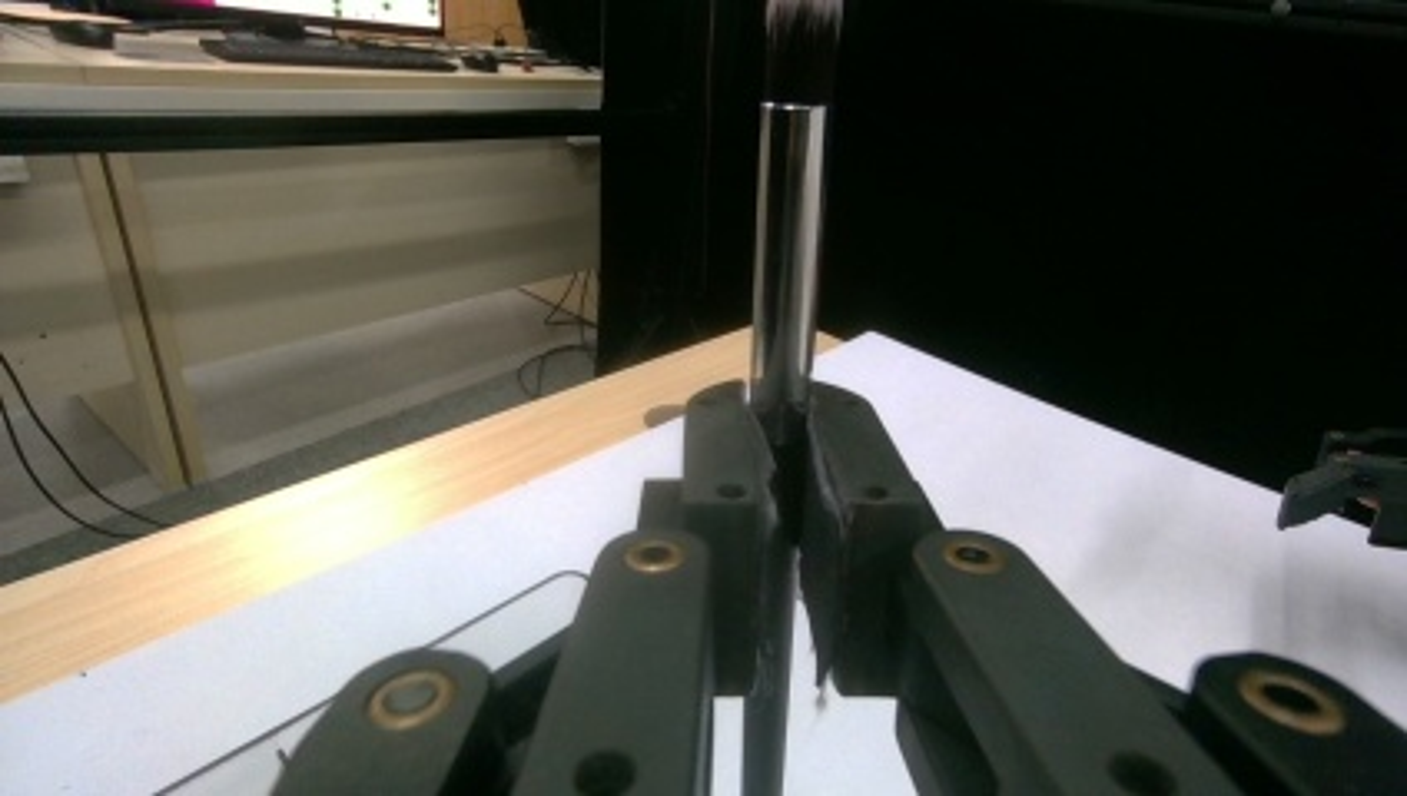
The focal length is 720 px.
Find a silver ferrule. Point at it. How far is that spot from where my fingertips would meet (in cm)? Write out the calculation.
Where the fingertips would meet: at (765, 445), depth ≈ 11.4 cm
Silver ferrule: at (794, 124), depth ≈ 8.4 cm
Ahead = object depth - fingertip depth = 8.4 - 11.4 = -3.0 cm
Right of the fingertips ≈ 0.1 cm
Down from the fingertips ≈ -3.9 cm
Straight-line distance = √(ahead² + right² + down²) = √((-3.0)² + 0.1² + (-3.9)²) = 4.9 cm
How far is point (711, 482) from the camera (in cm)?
8.1
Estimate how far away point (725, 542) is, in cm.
7.8
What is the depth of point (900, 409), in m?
0.552
